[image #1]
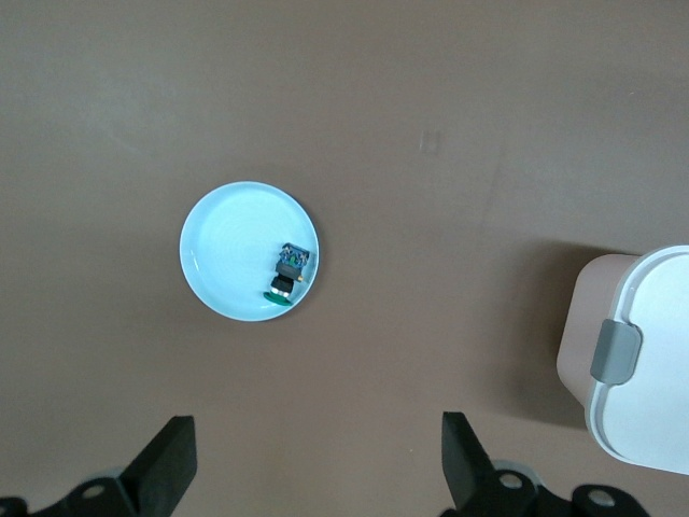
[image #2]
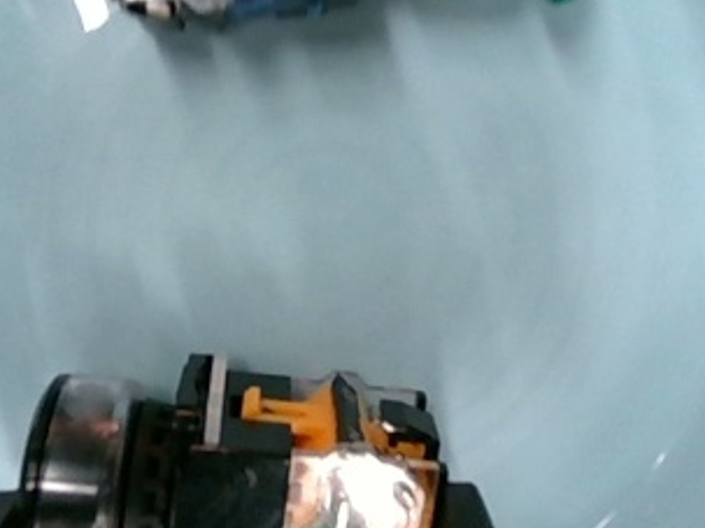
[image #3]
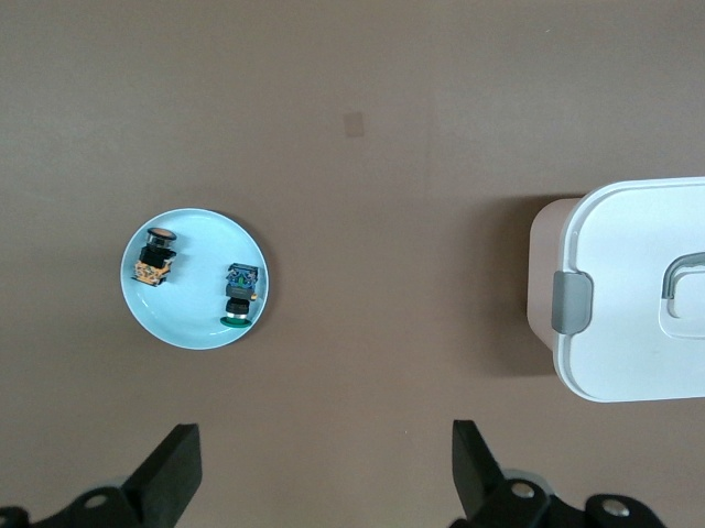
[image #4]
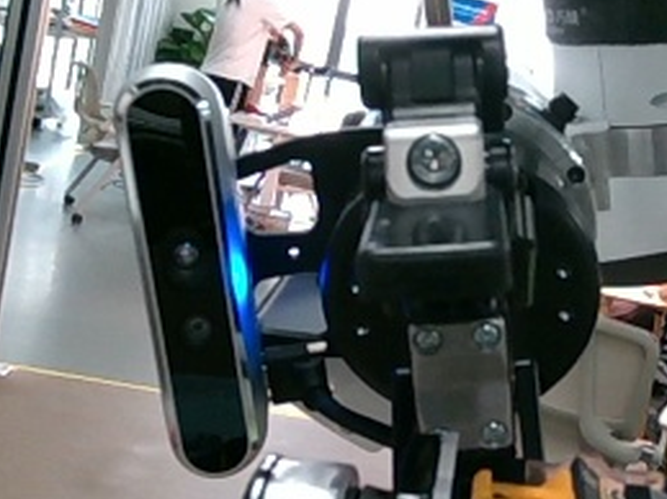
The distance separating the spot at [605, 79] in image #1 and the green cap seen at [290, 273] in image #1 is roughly 0.469 m.
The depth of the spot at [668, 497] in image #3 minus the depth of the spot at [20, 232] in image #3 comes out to 0.138 m.
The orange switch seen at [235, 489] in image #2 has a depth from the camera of 0.140 m.
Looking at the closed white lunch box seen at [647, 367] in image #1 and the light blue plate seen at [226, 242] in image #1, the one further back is the light blue plate.
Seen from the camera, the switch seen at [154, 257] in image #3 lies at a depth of 0.521 m.
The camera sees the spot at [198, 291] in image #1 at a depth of 0.560 m.
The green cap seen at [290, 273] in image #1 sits 0.538 m from the camera.
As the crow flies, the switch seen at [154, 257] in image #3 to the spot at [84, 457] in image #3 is 0.324 m.
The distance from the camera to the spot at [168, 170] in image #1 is 0.550 m.
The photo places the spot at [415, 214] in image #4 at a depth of 0.189 m.
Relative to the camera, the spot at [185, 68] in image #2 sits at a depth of 0.159 m.
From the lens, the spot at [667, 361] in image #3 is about 0.448 m away.
